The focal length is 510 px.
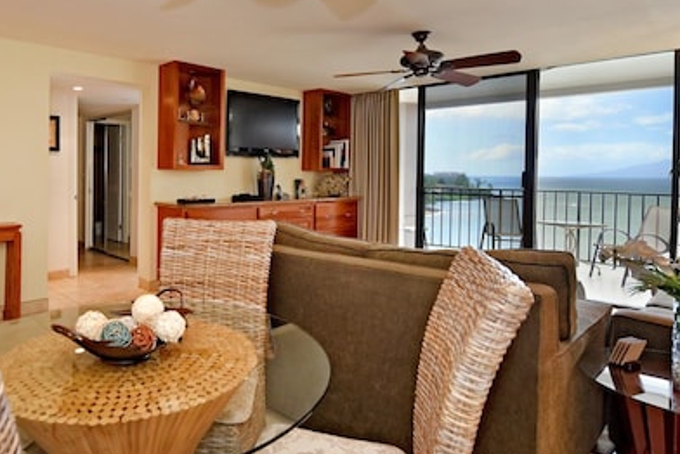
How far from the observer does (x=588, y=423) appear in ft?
7.27

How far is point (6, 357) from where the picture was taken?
1252 mm

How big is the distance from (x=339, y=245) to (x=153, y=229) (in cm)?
326

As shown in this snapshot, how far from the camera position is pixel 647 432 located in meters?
1.90

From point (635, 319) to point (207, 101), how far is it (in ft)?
13.7

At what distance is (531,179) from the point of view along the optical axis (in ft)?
18.6

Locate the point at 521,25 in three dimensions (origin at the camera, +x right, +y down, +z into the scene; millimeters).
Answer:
(1266, -1463, 3887)

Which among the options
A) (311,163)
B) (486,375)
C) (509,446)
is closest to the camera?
(486,375)

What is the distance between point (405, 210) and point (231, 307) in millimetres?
4952

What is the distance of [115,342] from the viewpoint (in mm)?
1186

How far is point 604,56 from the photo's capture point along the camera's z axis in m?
4.91

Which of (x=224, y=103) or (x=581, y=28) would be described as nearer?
(x=581, y=28)

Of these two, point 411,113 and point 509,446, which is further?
point 411,113

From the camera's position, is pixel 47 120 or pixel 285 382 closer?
pixel 285 382

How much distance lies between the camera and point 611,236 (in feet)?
21.2

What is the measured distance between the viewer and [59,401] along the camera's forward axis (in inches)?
40.8

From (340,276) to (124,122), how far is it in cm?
582

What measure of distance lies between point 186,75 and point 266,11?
6.25 feet

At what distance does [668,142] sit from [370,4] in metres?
3.25

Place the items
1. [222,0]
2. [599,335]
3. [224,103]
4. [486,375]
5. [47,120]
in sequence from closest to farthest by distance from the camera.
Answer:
[486,375], [599,335], [222,0], [47,120], [224,103]

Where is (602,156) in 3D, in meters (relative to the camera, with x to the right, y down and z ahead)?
(2.60, -0.73, 5.68)

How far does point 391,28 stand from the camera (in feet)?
12.6

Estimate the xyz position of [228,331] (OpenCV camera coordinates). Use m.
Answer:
(-0.35, 0.32, 1.55)
